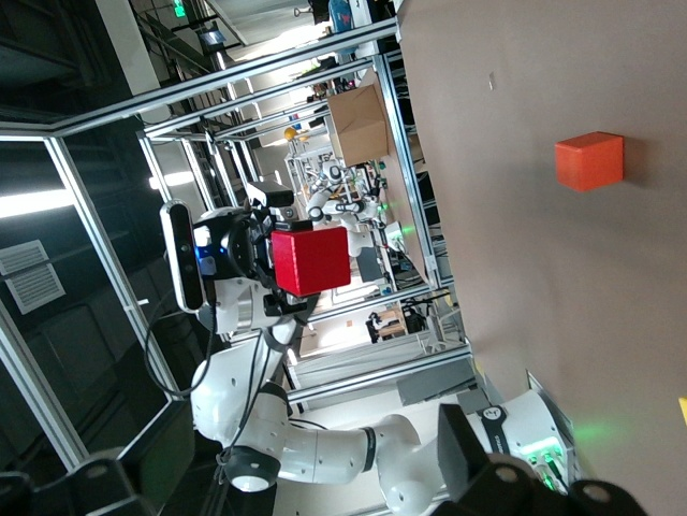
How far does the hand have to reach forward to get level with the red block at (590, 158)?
I'd say 11.1 in.

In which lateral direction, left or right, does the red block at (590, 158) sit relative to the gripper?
It's right for the red block at (590, 158).

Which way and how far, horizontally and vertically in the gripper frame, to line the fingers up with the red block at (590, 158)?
Move the gripper 10.6 in to the right and 5.3 in up.

